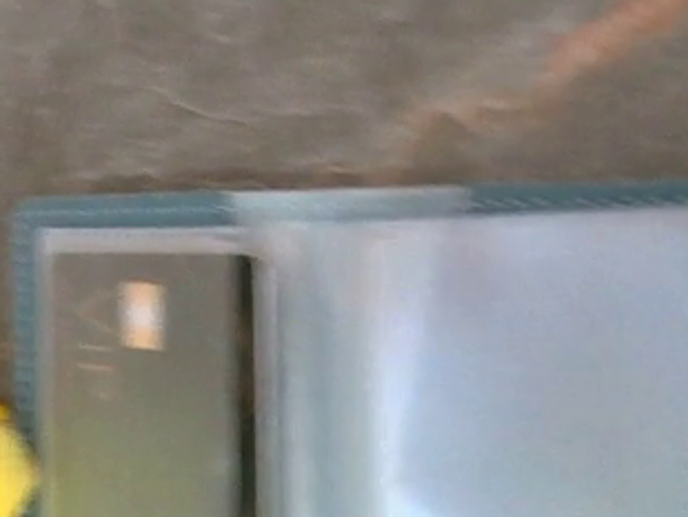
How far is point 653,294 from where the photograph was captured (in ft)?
0.33

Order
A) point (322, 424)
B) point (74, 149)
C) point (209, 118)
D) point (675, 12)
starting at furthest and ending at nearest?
point (74, 149) → point (209, 118) → point (322, 424) → point (675, 12)

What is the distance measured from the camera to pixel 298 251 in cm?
12.9

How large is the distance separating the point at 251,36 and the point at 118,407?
0.07 meters

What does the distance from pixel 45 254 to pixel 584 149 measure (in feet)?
0.33

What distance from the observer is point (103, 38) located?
0.17 meters

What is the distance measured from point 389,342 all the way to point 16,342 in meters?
0.09

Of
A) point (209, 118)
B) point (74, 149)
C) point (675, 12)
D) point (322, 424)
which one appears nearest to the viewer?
point (675, 12)

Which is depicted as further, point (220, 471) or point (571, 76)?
point (220, 471)

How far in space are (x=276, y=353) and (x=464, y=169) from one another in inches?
1.53

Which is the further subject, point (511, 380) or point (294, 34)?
point (294, 34)

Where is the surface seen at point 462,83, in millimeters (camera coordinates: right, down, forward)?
(17, -24, 121)

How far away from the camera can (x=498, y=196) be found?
0.382 ft

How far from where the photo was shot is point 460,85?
121 millimetres

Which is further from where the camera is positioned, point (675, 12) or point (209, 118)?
point (209, 118)

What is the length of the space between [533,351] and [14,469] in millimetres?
104

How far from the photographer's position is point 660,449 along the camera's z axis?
0.10m

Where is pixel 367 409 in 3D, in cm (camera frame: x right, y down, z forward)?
(0.3, 2.1, 12.1)

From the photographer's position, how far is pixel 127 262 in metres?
0.15

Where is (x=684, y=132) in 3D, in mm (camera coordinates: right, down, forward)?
(41, -15, 103)

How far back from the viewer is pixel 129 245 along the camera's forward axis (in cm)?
14.8

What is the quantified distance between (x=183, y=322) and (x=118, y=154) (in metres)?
0.04

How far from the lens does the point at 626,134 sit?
10.7cm
